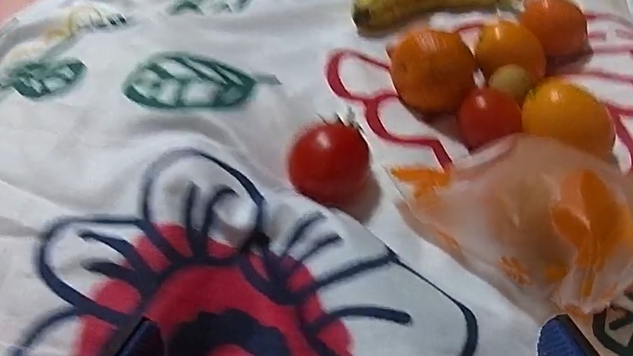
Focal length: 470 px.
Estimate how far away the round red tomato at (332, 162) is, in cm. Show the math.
Actual span ≈ 3.0 cm
Edges: (289, 149), (370, 174)
Apparent span = sqrt((370 - 289)^2 + (174 - 149)^2) = 85 px
Depth = focal length * actual span / apparent span = 470 * 3.0 / 85 = 16.6 cm
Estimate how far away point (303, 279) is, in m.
0.135
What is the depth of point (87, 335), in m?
0.115
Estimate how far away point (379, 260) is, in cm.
13.6
